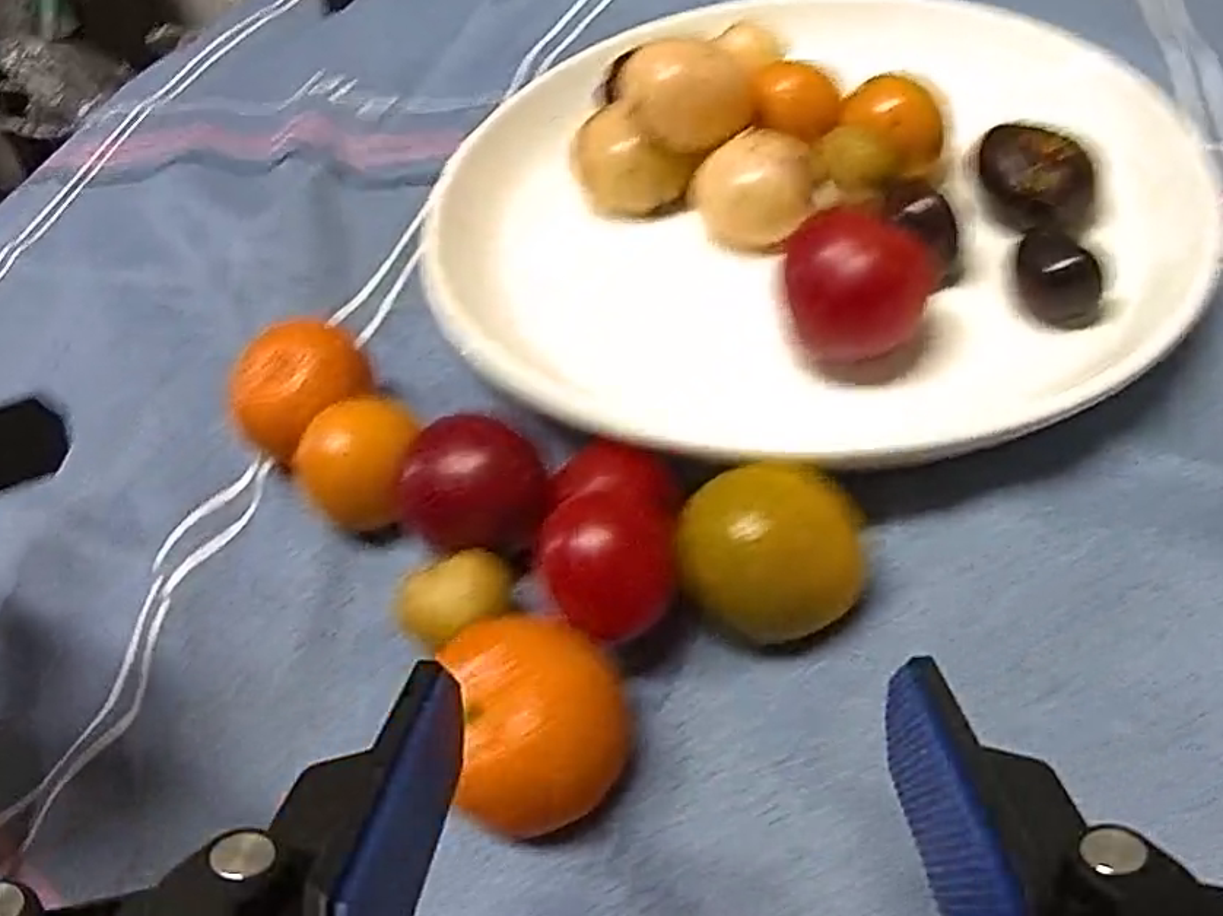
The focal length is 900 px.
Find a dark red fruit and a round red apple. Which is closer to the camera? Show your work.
Dark red fruit: at (606, 554), depth ≈ 17.7 cm
Round red apple: at (469, 476), depth ≈ 20.7 cm
Compare the depths: 17.7 < 20.7
Closer: dark red fruit
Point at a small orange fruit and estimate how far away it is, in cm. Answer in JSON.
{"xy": [549, 725], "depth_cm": 16.2}
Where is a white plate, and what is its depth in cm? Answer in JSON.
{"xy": [631, 331], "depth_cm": 27.0}
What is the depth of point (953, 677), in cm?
18.6
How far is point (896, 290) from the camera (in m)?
0.217
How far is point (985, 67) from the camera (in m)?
0.319
